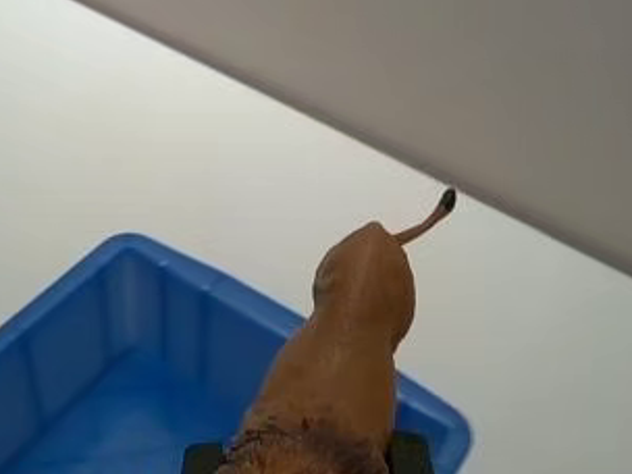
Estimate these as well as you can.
### Say the depth of pixel (290, 331).
13.3 inches

### Is pixel (267, 154) or is pixel (294, 362) the farther one from the camera?
pixel (267, 154)

### What is the direct line distance between pixel (140, 470) and pixel (294, 362)?
8.4 inches

### What depth does the camera see pixel (306, 190) at?
20.2 inches

